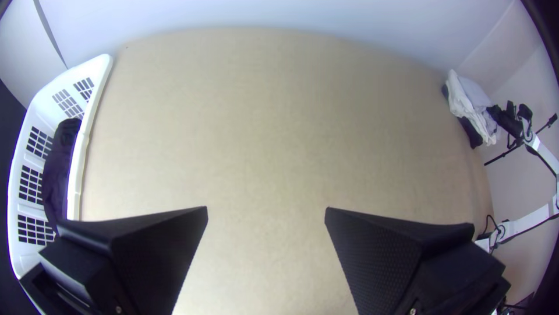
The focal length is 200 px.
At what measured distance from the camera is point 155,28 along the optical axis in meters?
0.439

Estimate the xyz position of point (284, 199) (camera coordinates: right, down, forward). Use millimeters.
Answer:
(27, 54, 277)

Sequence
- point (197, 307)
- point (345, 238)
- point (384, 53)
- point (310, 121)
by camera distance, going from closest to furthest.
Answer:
point (345, 238)
point (197, 307)
point (310, 121)
point (384, 53)

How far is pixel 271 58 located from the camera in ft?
1.238

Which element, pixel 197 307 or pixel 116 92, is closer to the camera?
pixel 197 307

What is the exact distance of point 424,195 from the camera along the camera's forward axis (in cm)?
32.3

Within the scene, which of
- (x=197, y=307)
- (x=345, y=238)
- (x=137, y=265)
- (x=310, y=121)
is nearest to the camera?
(x=137, y=265)

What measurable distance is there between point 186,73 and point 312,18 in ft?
1.396

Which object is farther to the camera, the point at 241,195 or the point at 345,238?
the point at 241,195

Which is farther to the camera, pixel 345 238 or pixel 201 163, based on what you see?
pixel 201 163

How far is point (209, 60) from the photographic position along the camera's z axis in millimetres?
351

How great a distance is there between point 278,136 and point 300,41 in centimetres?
28.1

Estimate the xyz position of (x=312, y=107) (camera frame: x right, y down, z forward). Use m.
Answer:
(0.086, -0.098, 0.345)

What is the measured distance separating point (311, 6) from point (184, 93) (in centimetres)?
45.1

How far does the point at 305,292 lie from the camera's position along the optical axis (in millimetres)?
233

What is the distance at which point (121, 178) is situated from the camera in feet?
0.814

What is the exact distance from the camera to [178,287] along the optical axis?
7.1cm

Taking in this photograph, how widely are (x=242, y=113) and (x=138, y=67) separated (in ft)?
0.838

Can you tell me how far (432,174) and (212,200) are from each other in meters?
0.471

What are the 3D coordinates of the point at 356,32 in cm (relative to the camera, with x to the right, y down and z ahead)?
(31.1, -43.9, 52.9)

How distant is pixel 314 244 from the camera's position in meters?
0.260

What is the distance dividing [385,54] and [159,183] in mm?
684

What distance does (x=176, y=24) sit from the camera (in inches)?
17.54
